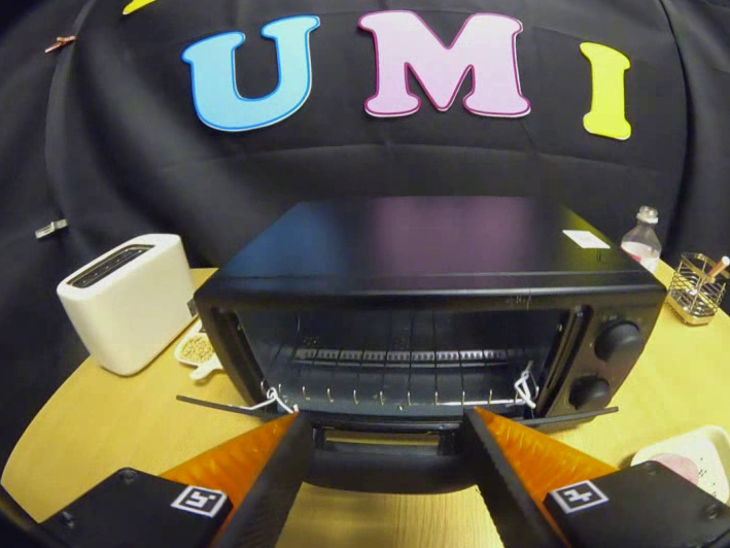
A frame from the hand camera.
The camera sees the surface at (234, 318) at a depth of 9 in.
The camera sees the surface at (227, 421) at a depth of 13 in.
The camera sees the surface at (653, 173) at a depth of 25 in.
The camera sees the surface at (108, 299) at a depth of 13 in.
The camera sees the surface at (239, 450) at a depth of 4 in.
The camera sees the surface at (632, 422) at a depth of 9 in.
